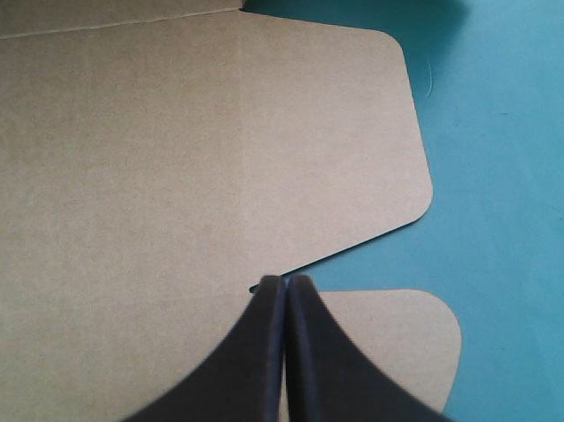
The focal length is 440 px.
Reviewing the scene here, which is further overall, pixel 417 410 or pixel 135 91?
pixel 135 91

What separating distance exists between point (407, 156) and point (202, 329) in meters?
0.137

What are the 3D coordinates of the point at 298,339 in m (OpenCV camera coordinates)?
(0.003, 0.025, 0.088)

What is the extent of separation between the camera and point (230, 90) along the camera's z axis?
255mm

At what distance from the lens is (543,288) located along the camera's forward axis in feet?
0.685

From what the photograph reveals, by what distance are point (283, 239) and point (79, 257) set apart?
10.6 centimetres

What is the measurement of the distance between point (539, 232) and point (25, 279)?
0.257m

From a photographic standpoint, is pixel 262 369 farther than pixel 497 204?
No

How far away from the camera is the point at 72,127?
25.4 centimetres

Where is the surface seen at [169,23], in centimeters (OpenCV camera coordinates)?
(-7.0, -11.8, 27.3)

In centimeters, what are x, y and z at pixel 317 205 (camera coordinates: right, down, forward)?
(1.9, -0.3, 23.0)

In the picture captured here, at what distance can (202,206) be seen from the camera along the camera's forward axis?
23.4cm

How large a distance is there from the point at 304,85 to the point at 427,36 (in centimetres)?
7.9

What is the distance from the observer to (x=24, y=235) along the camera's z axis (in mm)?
236

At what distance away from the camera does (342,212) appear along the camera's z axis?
230 mm

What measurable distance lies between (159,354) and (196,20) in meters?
0.197

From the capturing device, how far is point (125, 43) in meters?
0.270

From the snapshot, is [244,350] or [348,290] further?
[348,290]

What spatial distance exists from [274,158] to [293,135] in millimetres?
17

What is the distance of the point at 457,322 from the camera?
207mm

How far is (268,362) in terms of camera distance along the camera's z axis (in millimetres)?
78
